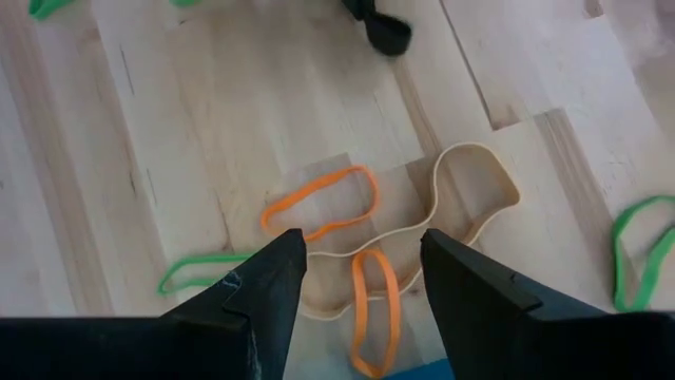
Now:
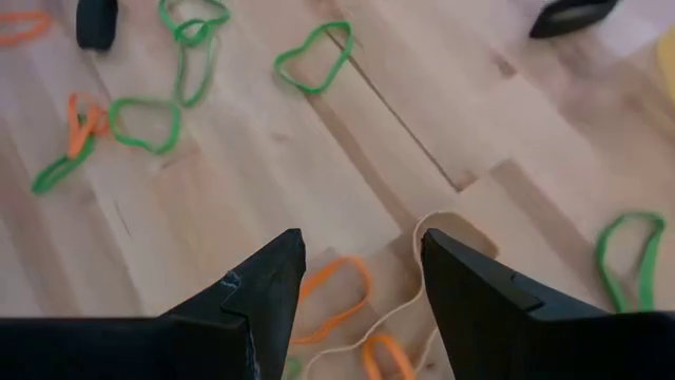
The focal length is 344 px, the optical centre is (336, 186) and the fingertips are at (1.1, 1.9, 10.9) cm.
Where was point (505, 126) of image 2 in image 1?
[568, 72]
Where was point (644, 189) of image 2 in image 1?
out of view
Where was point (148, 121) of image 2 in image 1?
out of view
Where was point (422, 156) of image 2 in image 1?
[467, 80]
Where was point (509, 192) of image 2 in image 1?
[547, 143]
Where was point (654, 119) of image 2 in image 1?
out of view
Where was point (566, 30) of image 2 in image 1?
out of view
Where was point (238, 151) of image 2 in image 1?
[269, 25]
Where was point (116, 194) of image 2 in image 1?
[123, 41]
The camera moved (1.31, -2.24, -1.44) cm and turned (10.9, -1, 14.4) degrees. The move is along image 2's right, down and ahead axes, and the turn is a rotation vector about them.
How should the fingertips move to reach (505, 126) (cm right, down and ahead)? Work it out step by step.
In image 1: (568, 72)
Lens distortion: small
With the camera's turn undone = (568, 72) rotated by (-10.9, 1, -14.4) degrees = (537, 88)
Shift in y = 88 - 126 = -38 px
Pixels from centre = 88 - 186 = -98 px
Depth = (focal length * move down - pixels from centre * move ahead) / shift = (344 * (-2.24) - (-98) * (-1.44)) / (-38) = (-770.56 - 141.12) / (-38) = -911.68 / (-38) = 24.0 cm
Right of the camera ≈ 11.9 cm
Down from the camera ≈ -4.3 cm
Offset = (right, down, depth) - fingertips = (11.9, -4.3, 24.0) - (1.1, 1.9, 10.9) = (10.8, -6.2, 13.1) cm
If I closed now, would that point be between the fingertips? no
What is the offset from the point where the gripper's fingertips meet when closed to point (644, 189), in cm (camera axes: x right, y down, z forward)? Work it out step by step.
In image 1: out of view, so can't triangulate
Depth by eye ≈ 20.9 cm
Right of the camera ≈ 19.1 cm
Down from the camera ≈ 0.2 cm
Offset = (right, down, depth) - fingertips = (19.1, 0.2, 20.9) - (1.1, 1.9, 10.9) = (18.0, -1.7, 10.0) cm
If I closed now, would that point be between the fingertips? no
